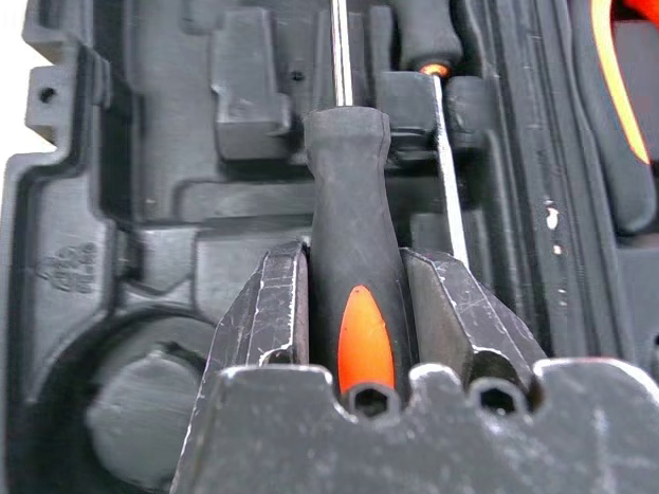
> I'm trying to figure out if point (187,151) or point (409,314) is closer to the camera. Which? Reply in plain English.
The nearer one is point (409,314).
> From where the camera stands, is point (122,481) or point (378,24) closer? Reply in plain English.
It looks like point (122,481) is nearer.
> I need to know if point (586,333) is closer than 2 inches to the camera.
No
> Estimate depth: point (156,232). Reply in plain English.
About 4.8 inches from the camera.
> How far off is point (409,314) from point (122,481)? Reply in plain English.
Just about 3.5 inches.
